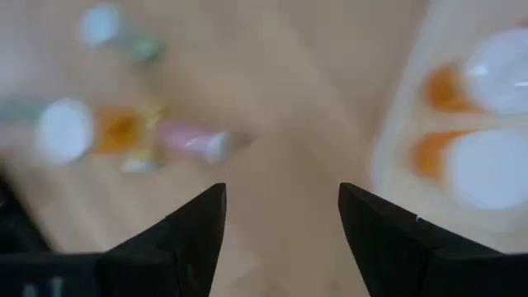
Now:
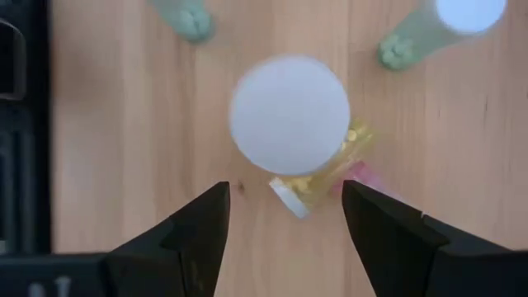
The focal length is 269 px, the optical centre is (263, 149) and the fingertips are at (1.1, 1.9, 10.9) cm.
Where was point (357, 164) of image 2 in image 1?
[164, 121]
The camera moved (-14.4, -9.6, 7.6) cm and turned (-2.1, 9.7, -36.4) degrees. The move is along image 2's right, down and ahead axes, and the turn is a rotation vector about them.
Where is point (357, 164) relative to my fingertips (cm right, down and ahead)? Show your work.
Same point in image 1: (164, 121)
Lens distortion: small
Corrected for the turn = (164, 121) rotated by (2.1, -9.7, 36.4) degrees = (154, 37)
Shift in x = 154 − 357 = -203 px
Pixels from centre = 154 − 263 = -109 px
Depth = (focal length × move right − pixels from centre × move ahead) / shift = (269 × (-14.4) − (-109) × 7.6) / (-203) = (-3873.6 − (-828.4)) / (-203) = -3045.2 / (-203) = 15.0 cm
Right of the camera = (x − centre x) × depth / focal length = (357 − 263) × 15.0 / 269 = 5.2 cm
Down from the camera = (y − centre y) × depth / focal length = (164 − 149) × 15.0 / 269 = 0.8 cm
Offset = (right, down, depth) − fingertips = (5.2, 0.8, 15.0) − (1.1, 1.9, 10.9) = (4.1, -1.1, 4.1) cm
Is that point where the fingertips would close? no
